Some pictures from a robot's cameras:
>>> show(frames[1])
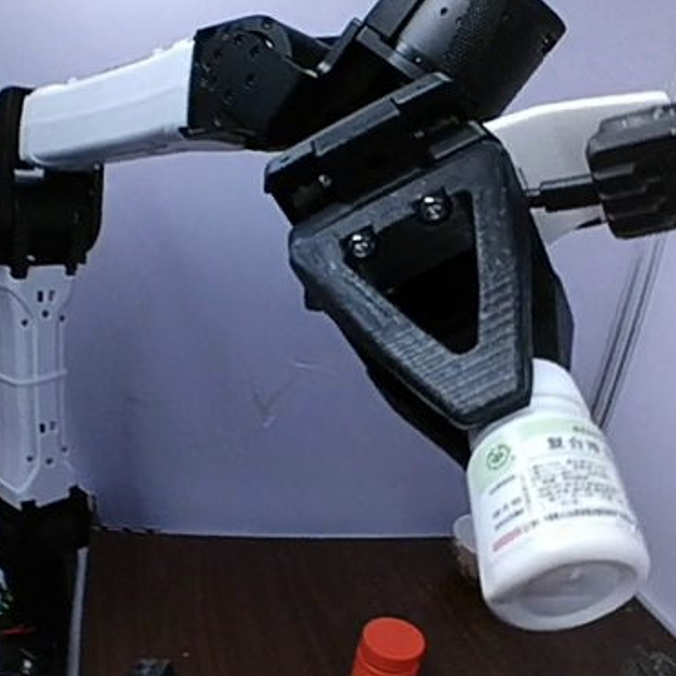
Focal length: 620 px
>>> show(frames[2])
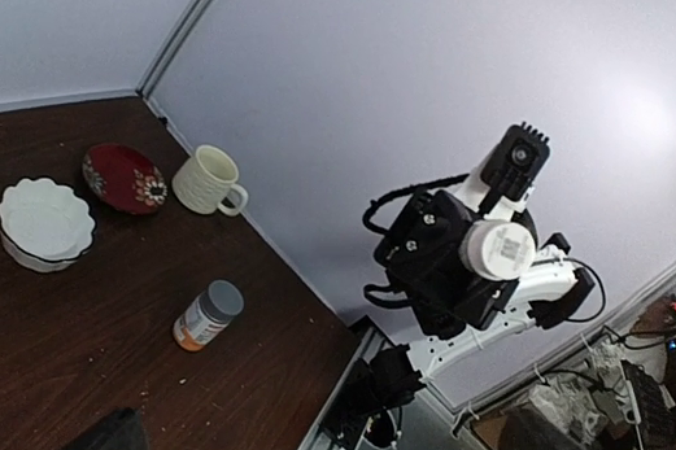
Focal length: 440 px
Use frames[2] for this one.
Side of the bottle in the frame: left.
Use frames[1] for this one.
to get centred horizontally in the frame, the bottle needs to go left.
